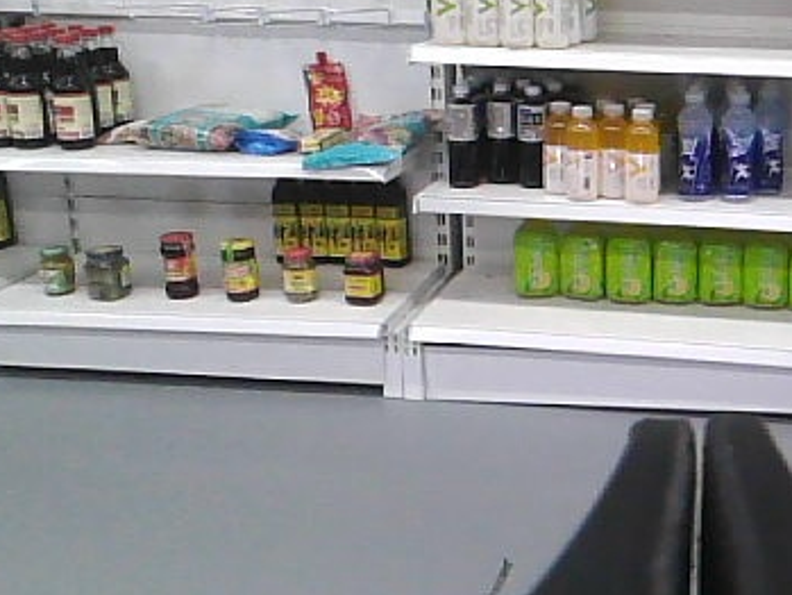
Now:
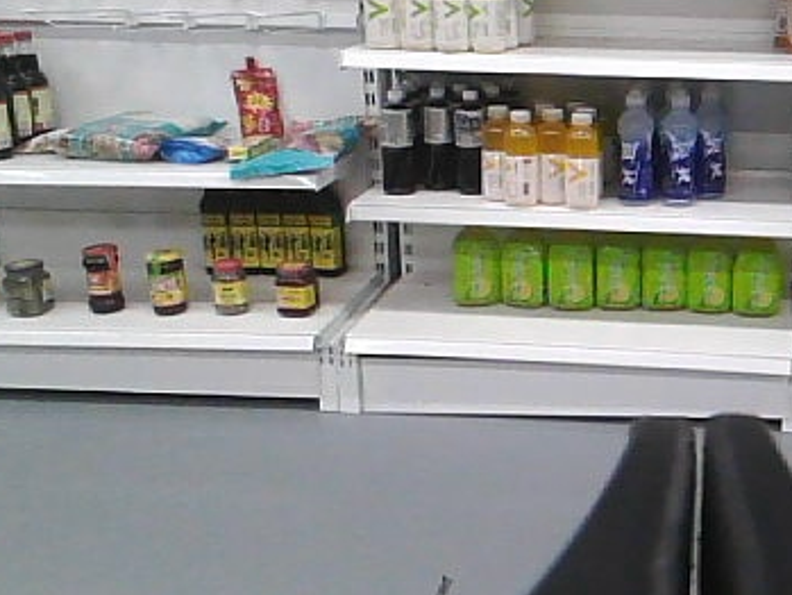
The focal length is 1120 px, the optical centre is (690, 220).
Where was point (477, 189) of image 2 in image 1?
[539, 183]
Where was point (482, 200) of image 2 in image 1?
[543, 194]
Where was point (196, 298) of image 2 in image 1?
[267, 285]
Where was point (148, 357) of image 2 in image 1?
[221, 342]
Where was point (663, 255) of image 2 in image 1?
[720, 250]
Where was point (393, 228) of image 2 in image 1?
[456, 220]
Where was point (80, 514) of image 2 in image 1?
[157, 490]
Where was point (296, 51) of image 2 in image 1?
[365, 46]
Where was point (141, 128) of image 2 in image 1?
[217, 120]
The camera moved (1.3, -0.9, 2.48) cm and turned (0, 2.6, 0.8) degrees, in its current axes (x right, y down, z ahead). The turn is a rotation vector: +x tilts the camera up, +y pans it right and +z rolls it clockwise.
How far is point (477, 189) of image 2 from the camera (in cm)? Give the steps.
Same point in image 1: (539, 183)
Lens distortion: small
Without the rotation = (539, 183) rotated by (0, -2.6, -0.8) degrees = (486, 185)
Parallax in x = 486 - 477 = 9 px, too small to triangulate
Estimated depth: about 222.0 cm
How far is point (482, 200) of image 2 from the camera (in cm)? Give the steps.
Same point in image 1: (543, 194)
Lens distortion: small
Without the rotation = (543, 194) rotated by (0, -2.6, -0.8) degrees = (491, 196)
Parallax in x = 491 - 482 = 9 px, too small to triangulate
Estimated depth: about 217.8 cm
